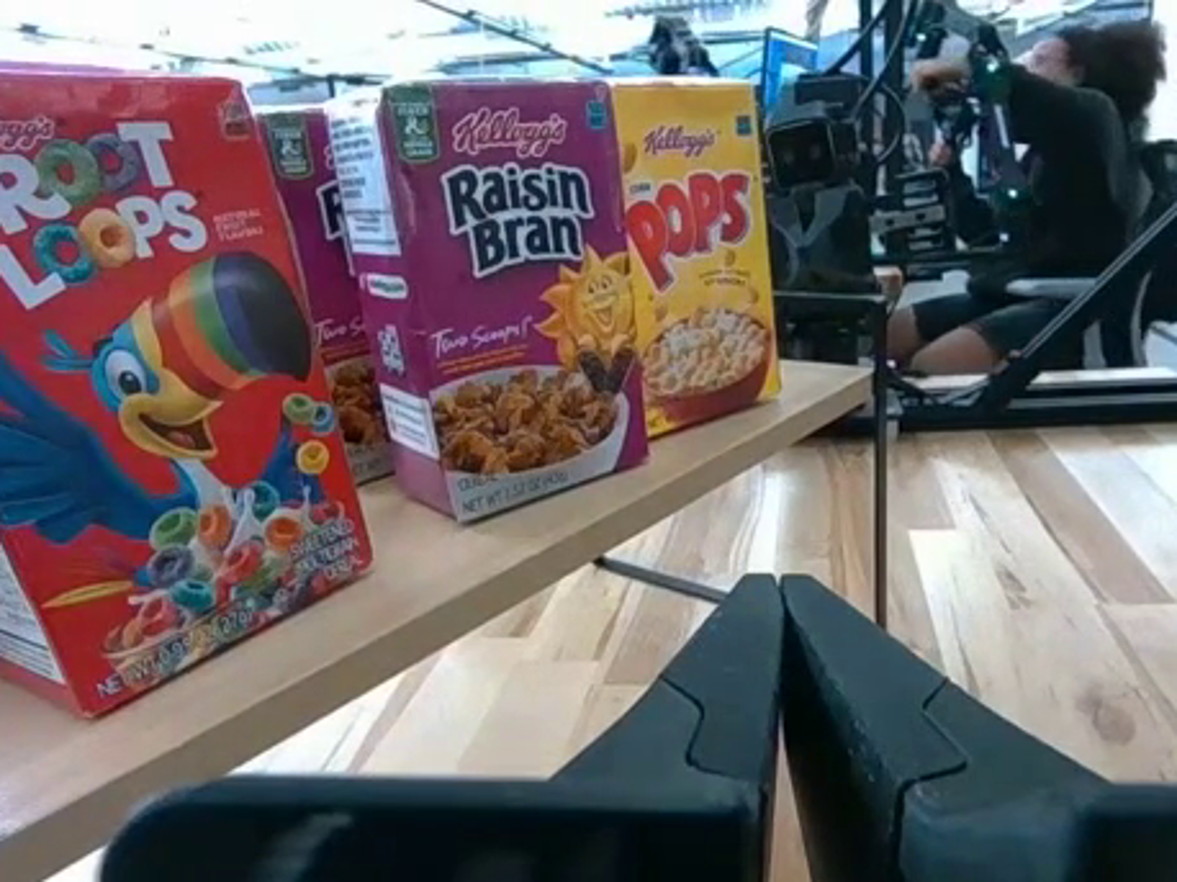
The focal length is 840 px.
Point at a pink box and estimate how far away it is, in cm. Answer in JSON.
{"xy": [296, 127], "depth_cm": 25.1}
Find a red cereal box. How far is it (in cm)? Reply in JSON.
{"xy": [114, 433], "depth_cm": 16.7}
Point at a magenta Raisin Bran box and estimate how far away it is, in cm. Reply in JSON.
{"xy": [479, 163], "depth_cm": 22.6}
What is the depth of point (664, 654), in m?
0.45
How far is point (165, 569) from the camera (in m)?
0.18
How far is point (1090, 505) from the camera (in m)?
0.58
